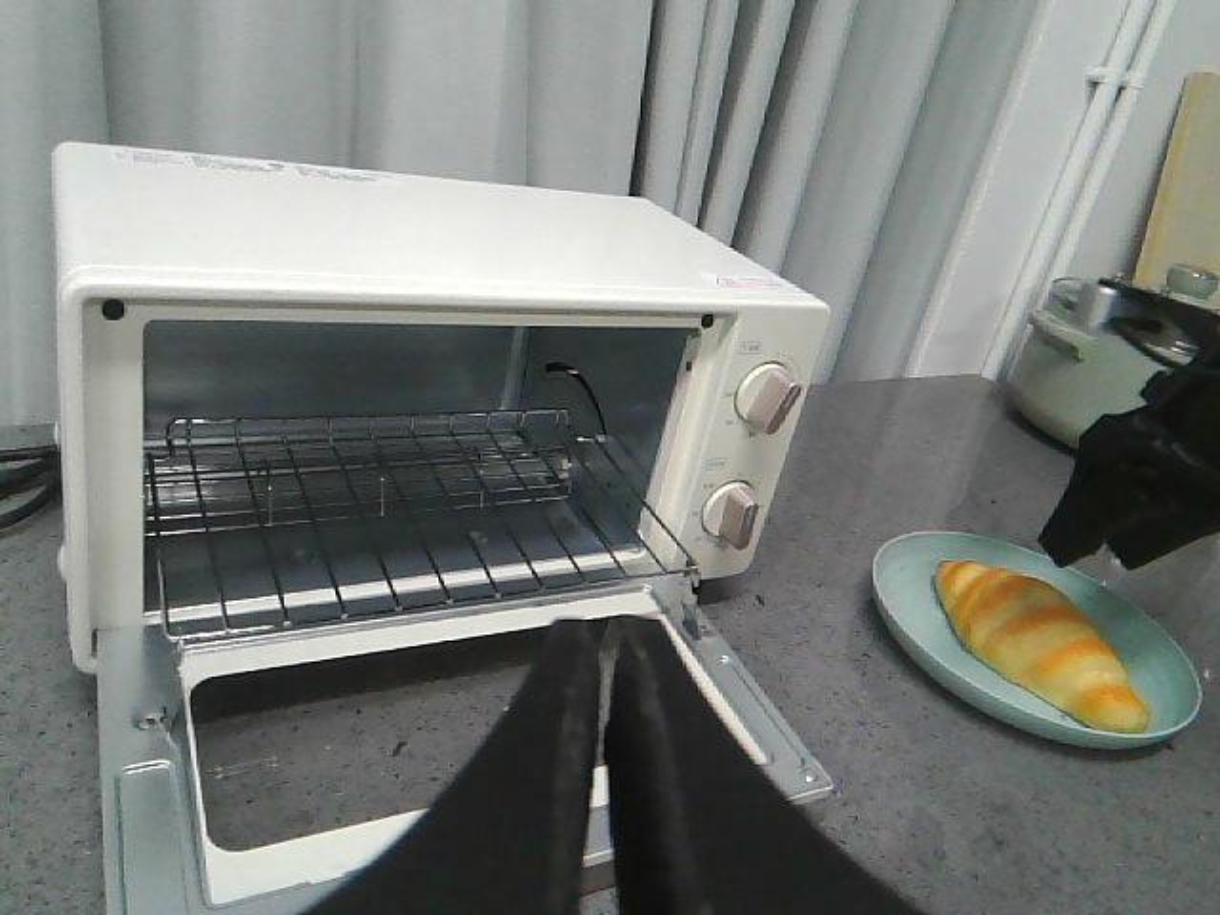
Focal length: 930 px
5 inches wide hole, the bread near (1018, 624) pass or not Yes.
